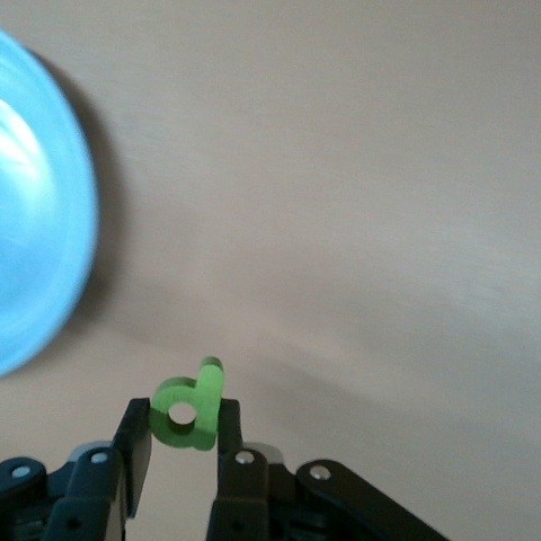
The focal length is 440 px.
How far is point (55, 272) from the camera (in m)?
0.23
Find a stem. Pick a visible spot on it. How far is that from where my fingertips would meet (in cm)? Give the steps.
Where the fingertips would meet: at (182, 440), depth ≈ 16.4 cm
Stem: at (203, 395), depth ≈ 15.0 cm
Ahead = object depth - fingertip depth = 15.0 - 16.4 = -1.4 cm
Right of the fingertips ≈ 0.8 cm
Down from the fingertips ≈ -2.1 cm
Total distance = √(ahead² + right² + down²) = √((-1.4)² + 0.8² + (-2.1)²) = 2.6 cm
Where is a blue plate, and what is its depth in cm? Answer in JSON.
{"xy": [15, 135], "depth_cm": 23.3}
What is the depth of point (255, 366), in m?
0.24
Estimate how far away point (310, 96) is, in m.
0.22
